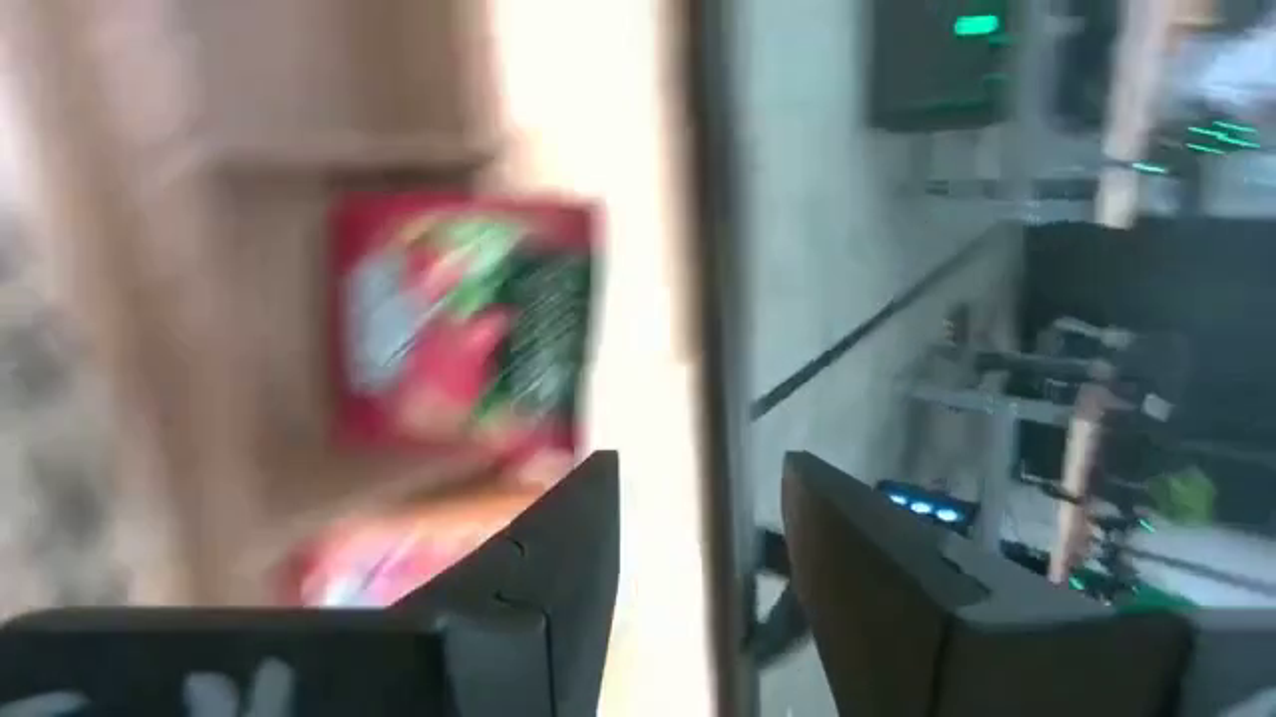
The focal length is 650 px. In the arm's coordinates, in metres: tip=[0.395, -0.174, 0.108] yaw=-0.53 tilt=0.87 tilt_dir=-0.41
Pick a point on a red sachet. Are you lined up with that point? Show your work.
Red sachet: at (461, 329)
Spot straight below the gripper: (507, 405)
Gap right in the image ~ -0.005 m
Gap up in the image ~ 0.017 m
Image right, in the arm's axes = (cos(yaw), sin(yaw)) = (cos(-0.53), sin(-0.53)) = (0.863, -0.506)
Image up, in the arm's axes = (-sin(yaw), cos(yaw)) = (0.506, 0.863)
Move = gap right * image right + gap up * image up = -0.005 * (0.863, -0.506) + 0.017 * (0.506, 0.863) = (0.004, 0.017) m
New position = tip + move = (0.395, -0.174) + (0.004, 0.017) = (0.399, -0.157) m
Length of the move = sqrt(0.004**2 + 0.017**2) = 0.017 m
Lined up (within 0.02 m)? 0.017 < 0.02, so yes
